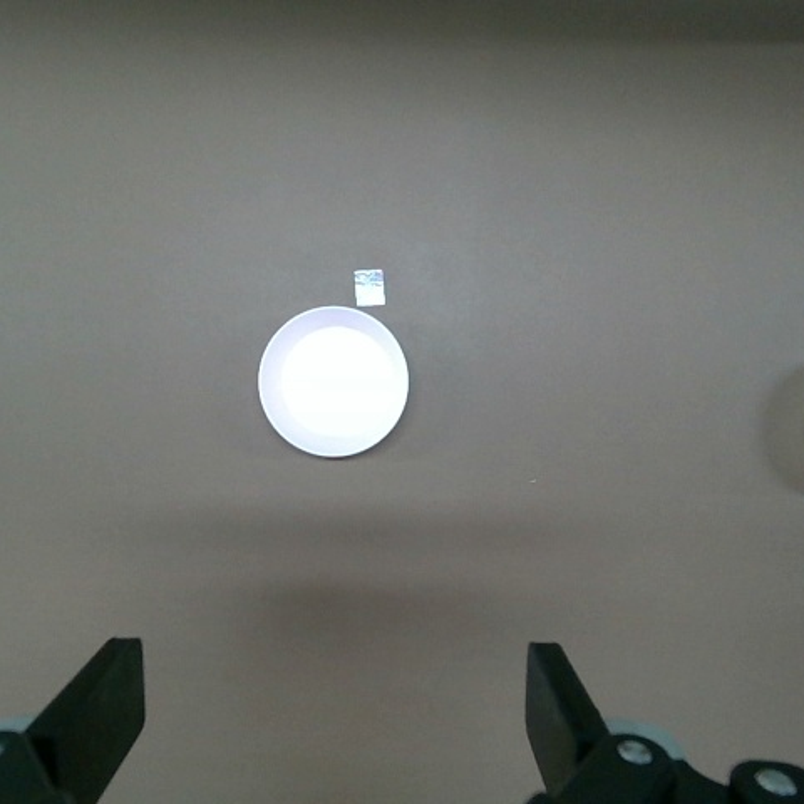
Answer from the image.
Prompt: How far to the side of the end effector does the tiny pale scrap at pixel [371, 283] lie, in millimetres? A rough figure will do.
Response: Right 3 millimetres

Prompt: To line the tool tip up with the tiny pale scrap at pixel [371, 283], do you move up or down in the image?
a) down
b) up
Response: b

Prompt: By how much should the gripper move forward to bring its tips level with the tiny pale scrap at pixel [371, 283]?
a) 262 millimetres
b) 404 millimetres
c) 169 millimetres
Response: b

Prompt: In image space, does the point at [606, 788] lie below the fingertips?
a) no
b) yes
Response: b

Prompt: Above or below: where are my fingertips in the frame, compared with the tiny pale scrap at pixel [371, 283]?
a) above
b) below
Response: b

